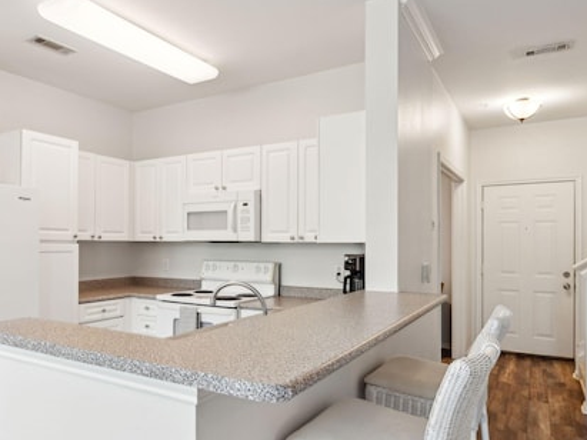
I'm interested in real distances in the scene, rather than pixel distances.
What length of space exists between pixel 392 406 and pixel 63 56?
10.5ft

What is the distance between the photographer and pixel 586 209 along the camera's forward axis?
5270 mm

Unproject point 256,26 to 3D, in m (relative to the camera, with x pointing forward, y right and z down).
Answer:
(2.95, -0.24, -1.21)

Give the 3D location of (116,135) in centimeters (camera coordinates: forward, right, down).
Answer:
(462, -183, -87)

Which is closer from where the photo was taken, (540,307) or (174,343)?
(174,343)

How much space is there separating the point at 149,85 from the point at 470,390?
3691mm

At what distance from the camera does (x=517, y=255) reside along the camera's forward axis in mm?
5579

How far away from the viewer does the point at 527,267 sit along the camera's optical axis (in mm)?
5521

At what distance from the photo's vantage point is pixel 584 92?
175 inches

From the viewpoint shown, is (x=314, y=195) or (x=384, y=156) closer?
(x=384, y=156)

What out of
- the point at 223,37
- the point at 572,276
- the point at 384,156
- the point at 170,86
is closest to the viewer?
the point at 384,156

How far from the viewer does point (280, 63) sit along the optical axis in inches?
142

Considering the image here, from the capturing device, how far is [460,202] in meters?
5.37

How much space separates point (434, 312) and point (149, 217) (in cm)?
263

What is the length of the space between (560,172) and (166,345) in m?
5.40

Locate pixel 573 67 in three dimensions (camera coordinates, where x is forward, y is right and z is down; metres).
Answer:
(3.83, 2.13, -1.16)

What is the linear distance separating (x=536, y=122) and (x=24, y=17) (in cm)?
515

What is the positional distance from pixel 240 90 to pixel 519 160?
11.1ft

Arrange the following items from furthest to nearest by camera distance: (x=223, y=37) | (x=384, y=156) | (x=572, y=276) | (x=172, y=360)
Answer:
(x=572, y=276), (x=223, y=37), (x=384, y=156), (x=172, y=360)

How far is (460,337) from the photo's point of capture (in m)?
5.05

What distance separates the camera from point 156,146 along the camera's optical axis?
15.3 feet

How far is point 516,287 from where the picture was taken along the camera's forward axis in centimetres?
556

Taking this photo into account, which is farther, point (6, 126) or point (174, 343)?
point (6, 126)
